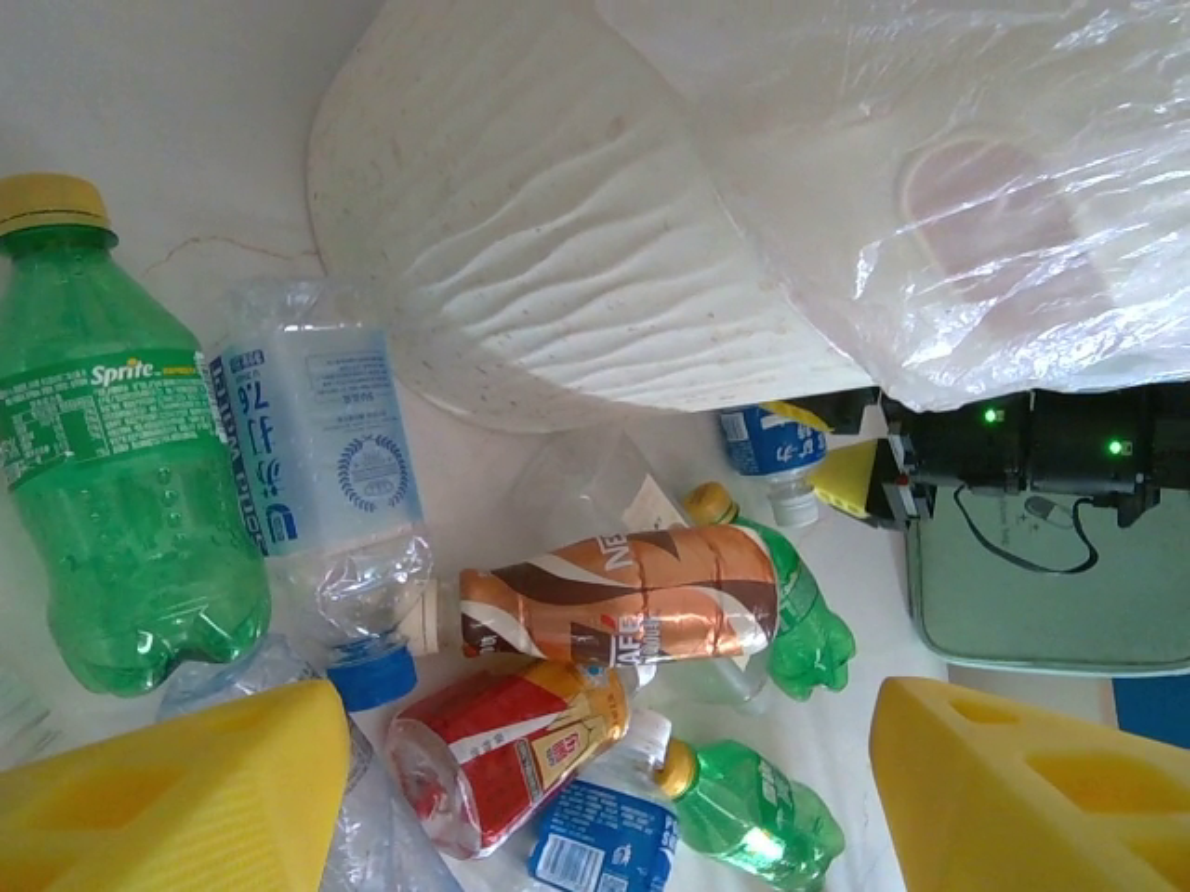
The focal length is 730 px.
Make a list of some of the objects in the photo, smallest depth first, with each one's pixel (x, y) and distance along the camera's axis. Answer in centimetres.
- clear plastic bag: [969, 199], 15.1 cm
- green Sprite bottle: [114, 456], 20.8 cm
- clear plastic water bottle: [26, 729], 23.1 cm
- clear plastic bag: [304, 387], 25.4 cm
- clear plastic water bottle: [378, 844], 25.5 cm
- clear plastic water bottle: [612, 827], 32.3 cm
- green Sprite bottle: [733, 807], 38.6 cm
- green Sprite bottle: [813, 647], 45.7 cm

